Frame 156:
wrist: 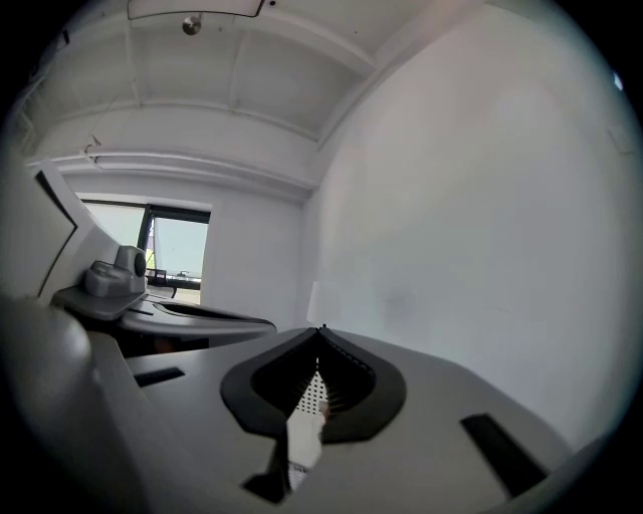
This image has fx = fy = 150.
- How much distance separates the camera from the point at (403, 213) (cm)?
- 64.2 centimetres
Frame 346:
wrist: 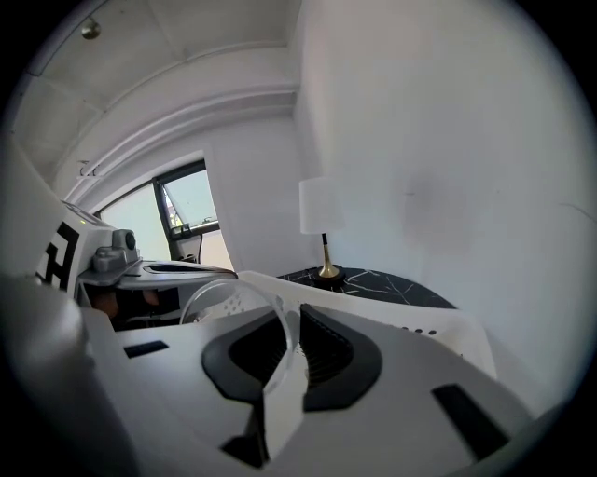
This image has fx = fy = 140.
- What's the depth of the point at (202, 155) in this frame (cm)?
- 135.3 centimetres
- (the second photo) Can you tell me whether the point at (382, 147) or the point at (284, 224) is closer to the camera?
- the point at (382, 147)
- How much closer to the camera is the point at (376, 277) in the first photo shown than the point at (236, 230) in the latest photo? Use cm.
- 79.5 centimetres
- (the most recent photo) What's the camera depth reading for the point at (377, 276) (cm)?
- 49.4 centimetres
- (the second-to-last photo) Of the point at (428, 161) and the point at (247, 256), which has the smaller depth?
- the point at (428, 161)
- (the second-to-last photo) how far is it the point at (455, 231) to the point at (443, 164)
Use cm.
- 28.7 centimetres
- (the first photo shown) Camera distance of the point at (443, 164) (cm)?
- 46.3 centimetres
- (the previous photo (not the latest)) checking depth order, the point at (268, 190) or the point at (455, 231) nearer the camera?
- the point at (455, 231)
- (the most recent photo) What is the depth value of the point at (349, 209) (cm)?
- 76.5 centimetres
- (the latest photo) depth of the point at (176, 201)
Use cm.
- 165.3 centimetres
